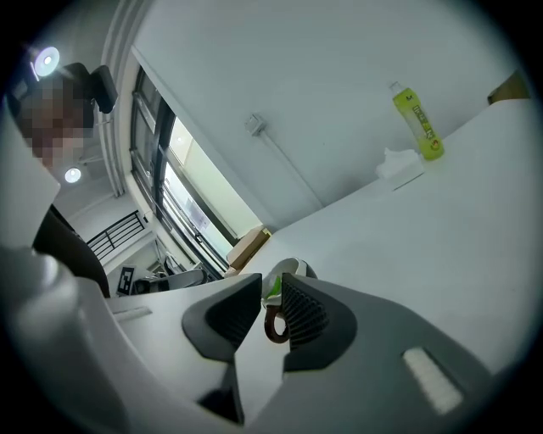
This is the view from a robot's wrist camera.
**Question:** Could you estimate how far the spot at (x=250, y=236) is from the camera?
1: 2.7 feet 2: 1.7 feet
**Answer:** 1

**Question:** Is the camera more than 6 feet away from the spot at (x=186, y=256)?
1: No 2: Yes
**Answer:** 2

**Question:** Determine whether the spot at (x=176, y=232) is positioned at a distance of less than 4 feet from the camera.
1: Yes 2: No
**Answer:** 2

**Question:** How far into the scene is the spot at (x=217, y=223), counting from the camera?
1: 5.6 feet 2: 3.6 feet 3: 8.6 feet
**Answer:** 1

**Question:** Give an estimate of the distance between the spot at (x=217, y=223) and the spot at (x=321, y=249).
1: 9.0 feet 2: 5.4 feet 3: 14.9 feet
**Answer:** 2

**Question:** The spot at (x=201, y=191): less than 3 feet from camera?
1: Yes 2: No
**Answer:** 2

